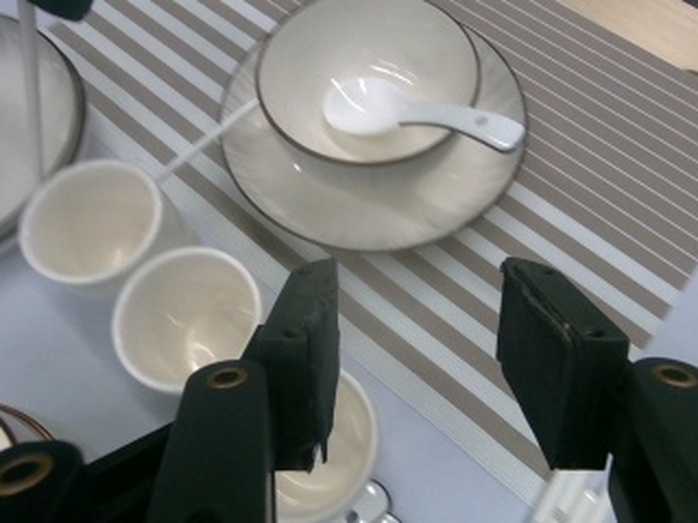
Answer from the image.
the bowl @ (369,42) depth estimate: 28.1 cm.
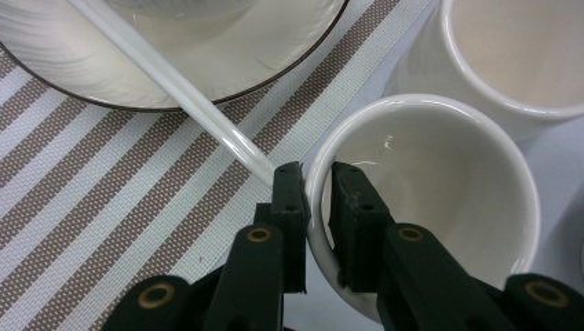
the white chopstick @ (171,83) depth estimate: 11.5 cm.
